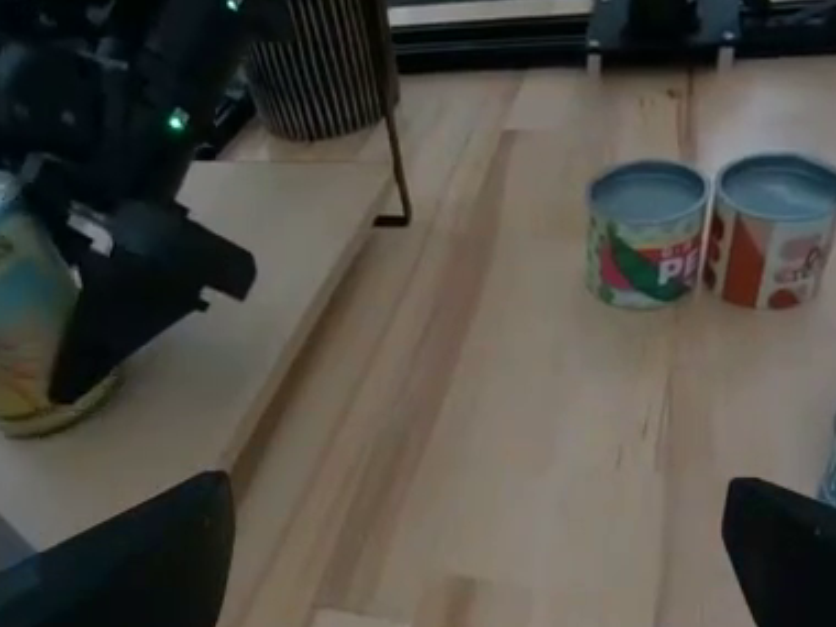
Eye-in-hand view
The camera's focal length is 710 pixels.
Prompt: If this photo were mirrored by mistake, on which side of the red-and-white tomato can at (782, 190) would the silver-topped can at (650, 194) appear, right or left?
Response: Right

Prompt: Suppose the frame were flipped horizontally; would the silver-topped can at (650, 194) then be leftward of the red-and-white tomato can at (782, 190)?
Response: No

